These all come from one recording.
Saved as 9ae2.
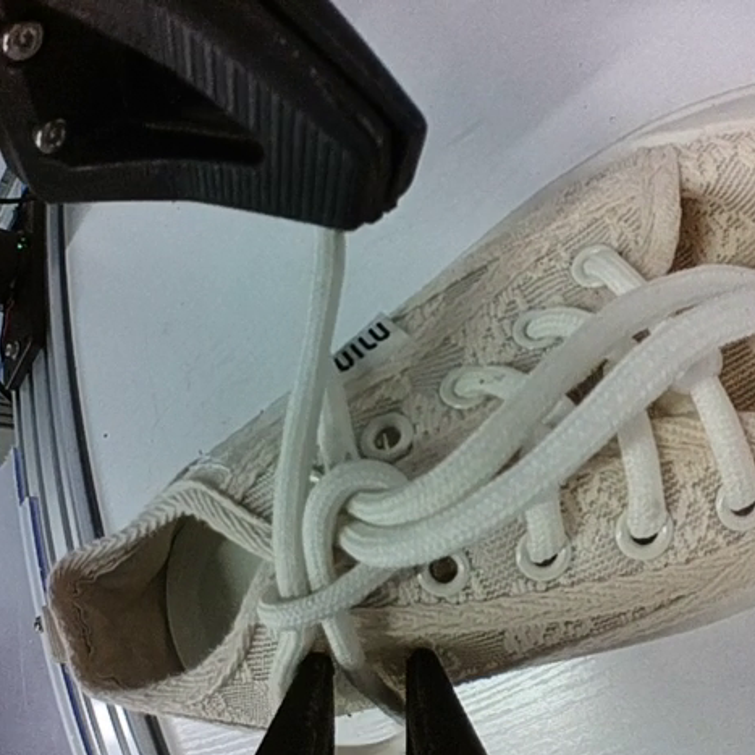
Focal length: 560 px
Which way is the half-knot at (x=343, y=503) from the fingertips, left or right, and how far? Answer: Centering the tool tip on the half-knot at (x=343, y=503) calls for a sideways translation of 0.6 centimeters left.
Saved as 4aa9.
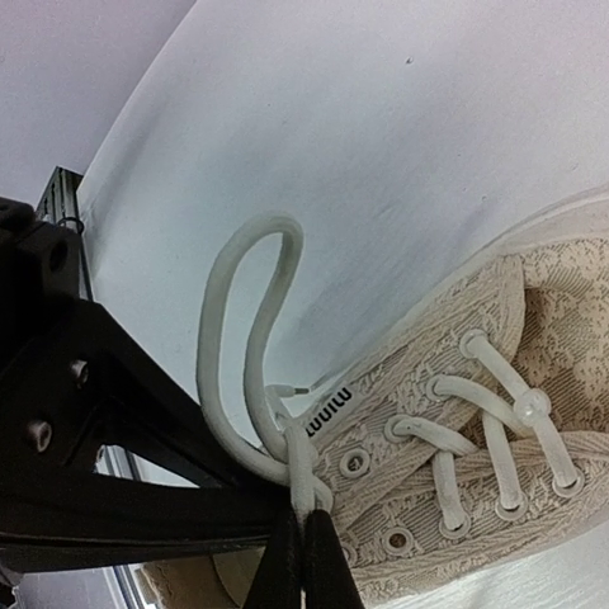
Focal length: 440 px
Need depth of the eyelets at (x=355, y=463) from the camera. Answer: The estimated depth of the eyelets at (x=355, y=463) from the camera is 11.3 centimeters.
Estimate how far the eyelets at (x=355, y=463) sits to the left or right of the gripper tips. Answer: The left-right offset of the eyelets at (x=355, y=463) with respect to the end effector is 1.1 centimeters right.
